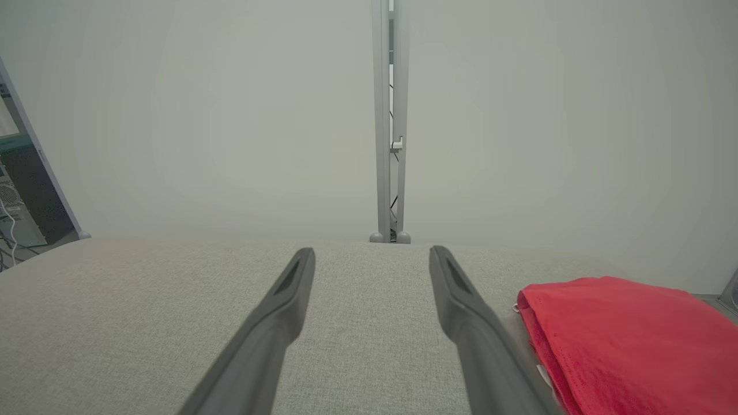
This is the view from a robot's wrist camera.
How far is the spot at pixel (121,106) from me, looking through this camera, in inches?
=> 28.5 inches
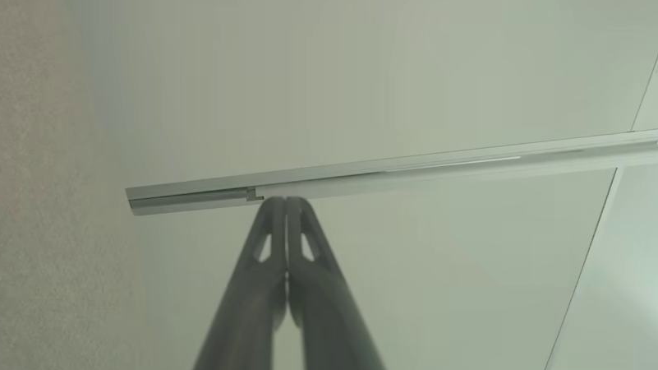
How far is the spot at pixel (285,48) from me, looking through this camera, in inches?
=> 25.8 inches
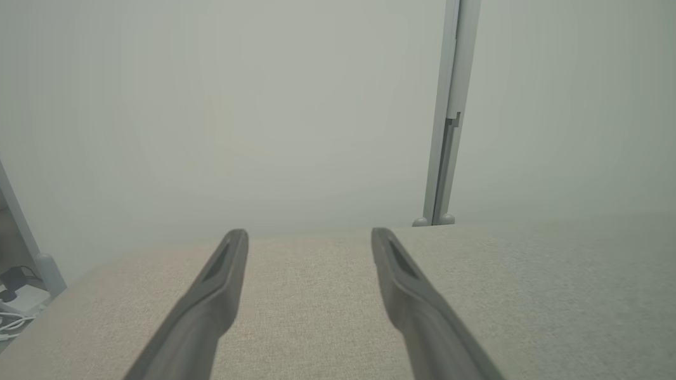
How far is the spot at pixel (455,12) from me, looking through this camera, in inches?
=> 27.2 inches
